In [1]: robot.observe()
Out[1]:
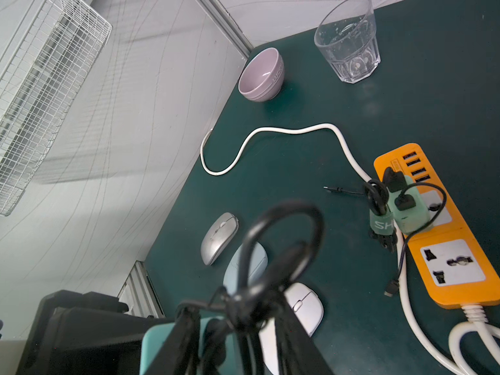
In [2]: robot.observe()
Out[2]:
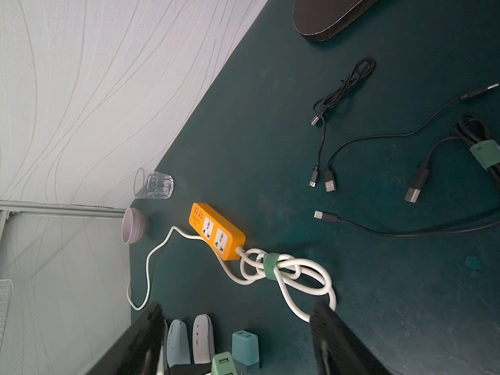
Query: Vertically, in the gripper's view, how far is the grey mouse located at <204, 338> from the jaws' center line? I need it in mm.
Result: 346 millimeters down.
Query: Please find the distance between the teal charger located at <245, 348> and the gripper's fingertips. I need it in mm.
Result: 300 millimeters.
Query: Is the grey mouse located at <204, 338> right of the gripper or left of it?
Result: Left.
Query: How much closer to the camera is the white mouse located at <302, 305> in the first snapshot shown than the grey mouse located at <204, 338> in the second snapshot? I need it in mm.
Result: 142 millimeters.
